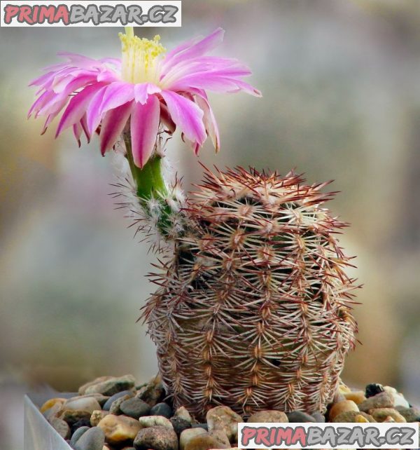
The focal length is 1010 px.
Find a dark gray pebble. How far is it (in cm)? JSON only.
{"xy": [135, 408], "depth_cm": 26.5}
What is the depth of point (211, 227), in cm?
25.3
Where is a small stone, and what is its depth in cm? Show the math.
Position in the image: (108, 385)
Endpoints: (79, 390), (135, 380)
Size in pixels = √((135 - 79)² + (390 - 380)²) = 57 px
Real size ≈ 1.6 cm
Distance = focal length × real size / size in pixels = 1010 × 1.6 / 57 = 28.4 cm
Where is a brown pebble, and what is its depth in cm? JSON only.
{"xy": [352, 416], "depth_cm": 26.1}
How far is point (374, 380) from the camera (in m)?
0.29
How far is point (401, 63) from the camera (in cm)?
27.6
